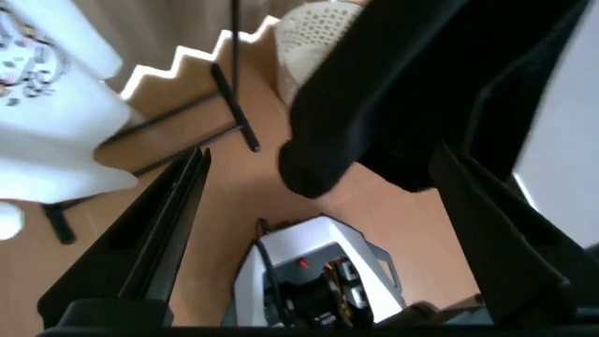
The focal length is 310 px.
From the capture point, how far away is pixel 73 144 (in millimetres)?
734

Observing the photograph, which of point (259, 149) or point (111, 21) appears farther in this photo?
point (259, 149)

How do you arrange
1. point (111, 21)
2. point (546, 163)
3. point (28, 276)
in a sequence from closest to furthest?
point (111, 21)
point (28, 276)
point (546, 163)

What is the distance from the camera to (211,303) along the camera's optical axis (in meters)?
1.154

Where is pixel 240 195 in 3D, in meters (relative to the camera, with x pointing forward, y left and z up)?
(1.249, 0.233, -0.109)

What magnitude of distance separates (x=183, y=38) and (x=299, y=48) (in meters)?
0.476

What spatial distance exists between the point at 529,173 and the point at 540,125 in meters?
0.244

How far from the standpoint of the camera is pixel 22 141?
0.503 m

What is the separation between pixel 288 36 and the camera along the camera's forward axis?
3.889 ft

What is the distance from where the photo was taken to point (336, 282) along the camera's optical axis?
104.6 centimetres

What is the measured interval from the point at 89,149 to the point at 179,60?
2.035ft

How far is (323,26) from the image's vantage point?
1.232 m

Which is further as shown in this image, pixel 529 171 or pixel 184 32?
pixel 529 171

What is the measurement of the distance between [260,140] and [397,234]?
2.351ft

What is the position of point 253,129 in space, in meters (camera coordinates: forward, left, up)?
(1.305, 0.188, 0.164)

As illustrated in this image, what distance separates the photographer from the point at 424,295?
4.245 ft

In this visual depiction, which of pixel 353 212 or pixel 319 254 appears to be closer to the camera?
pixel 319 254

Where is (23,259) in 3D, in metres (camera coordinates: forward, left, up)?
(1.079, 0.970, -0.326)

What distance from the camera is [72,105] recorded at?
0.641 meters

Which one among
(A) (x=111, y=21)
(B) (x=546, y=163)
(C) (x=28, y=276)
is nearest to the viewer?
(A) (x=111, y=21)

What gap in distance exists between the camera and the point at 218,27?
121.2 centimetres

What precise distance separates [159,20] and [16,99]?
23.15 inches

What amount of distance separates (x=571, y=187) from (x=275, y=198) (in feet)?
3.914
